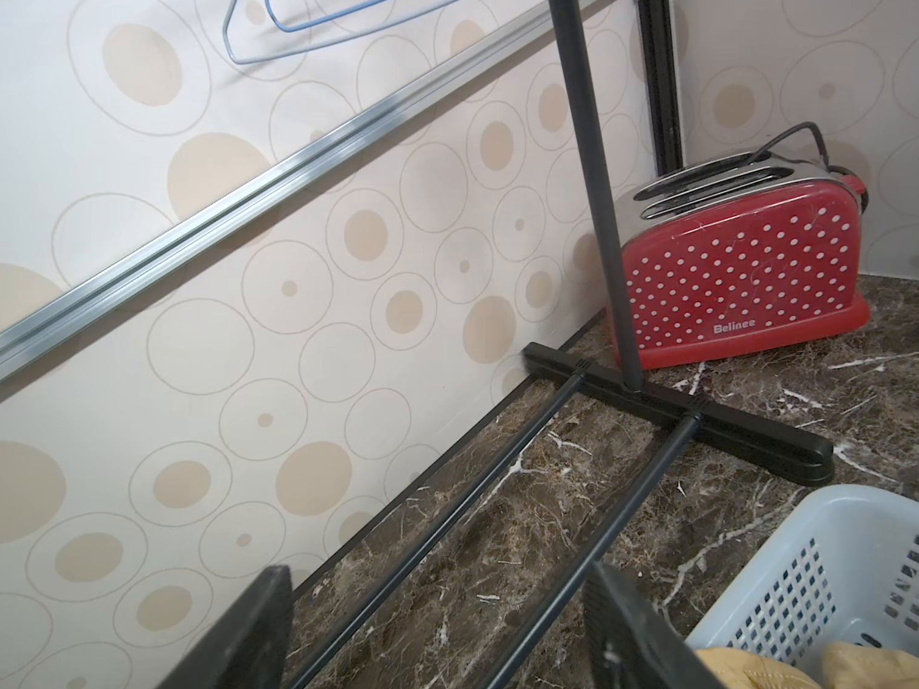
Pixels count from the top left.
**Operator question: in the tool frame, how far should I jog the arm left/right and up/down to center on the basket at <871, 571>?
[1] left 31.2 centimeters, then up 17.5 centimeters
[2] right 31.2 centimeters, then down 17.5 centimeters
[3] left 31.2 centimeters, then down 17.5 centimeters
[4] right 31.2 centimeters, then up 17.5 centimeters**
2

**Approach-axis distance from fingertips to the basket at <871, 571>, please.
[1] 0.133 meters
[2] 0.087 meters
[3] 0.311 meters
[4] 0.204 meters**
1

